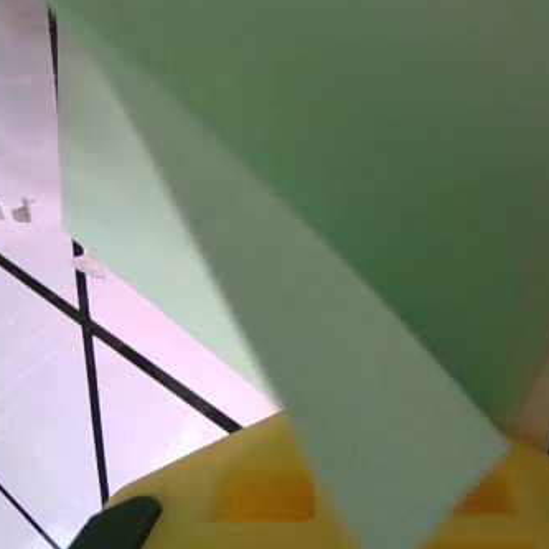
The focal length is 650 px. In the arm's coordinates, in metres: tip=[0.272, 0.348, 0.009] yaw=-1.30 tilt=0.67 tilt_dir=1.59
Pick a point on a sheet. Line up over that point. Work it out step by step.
Sheet: pixel (365, 32)
Going straight down, the gripper lands at: (366, 423)
Error right in the picture ≈ 0.003 m
Error up in the picture ≈ 0.055 m
Picture right, in the arm's axes = (cos(yaw), sin(yaw)) = (cos(-1.30), sin(-1.30)) = (0.267, -0.964)
Picture up, in the arm's axes = (-sin(yaw), cos(yaw)) = (0.964, 0.267)
Move = error right * picture right + error up * picture up = 0.003 * (0.267, -0.964) + 0.055 * (0.964, 0.267) = (0.054, 0.012) m
Target = tip + move = (0.272, 0.348) + (0.054, 0.012) = (0.326, 0.360) m
Length of the move = sqrt(0.054^2 + 0.012^2) = 0.055 m
Lined up before the move (within 0.02 m)? 0.055 >= 0.02, so no
